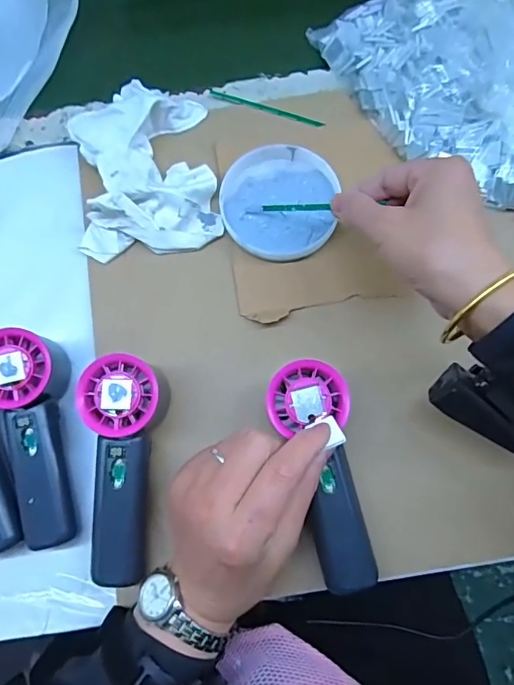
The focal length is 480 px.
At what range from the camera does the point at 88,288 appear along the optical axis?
0.41 meters

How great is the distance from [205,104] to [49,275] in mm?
215

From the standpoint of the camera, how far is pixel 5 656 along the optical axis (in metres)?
0.75

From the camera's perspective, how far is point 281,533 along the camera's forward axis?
29.8cm

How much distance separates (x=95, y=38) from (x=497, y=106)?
15.03 inches

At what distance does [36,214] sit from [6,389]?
168 millimetres

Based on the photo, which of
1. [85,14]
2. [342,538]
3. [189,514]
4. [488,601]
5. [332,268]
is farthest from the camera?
[488,601]

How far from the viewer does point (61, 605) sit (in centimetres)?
35.0

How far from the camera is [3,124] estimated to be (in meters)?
0.45

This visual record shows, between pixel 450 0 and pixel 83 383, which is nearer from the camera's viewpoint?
pixel 83 383

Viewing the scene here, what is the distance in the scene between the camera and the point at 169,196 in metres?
0.40

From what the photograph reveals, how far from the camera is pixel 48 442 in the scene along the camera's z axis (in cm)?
34.7

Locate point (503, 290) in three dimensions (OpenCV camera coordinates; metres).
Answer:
(0.134, -0.028, 0.262)

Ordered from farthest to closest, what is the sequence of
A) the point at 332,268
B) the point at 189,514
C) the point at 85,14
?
the point at 85,14 > the point at 332,268 > the point at 189,514

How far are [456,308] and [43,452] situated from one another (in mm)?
293

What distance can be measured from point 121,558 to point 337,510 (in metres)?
0.15

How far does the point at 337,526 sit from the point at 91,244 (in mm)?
296

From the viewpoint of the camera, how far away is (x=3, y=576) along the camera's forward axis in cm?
35.6

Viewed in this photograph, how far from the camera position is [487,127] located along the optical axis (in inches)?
15.74

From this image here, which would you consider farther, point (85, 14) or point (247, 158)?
point (85, 14)

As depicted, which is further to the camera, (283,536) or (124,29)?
(124,29)

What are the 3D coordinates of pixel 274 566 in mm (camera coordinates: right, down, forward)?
(11, 138, 297)

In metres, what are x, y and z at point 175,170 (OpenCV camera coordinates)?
(-0.071, -0.150, 0.419)
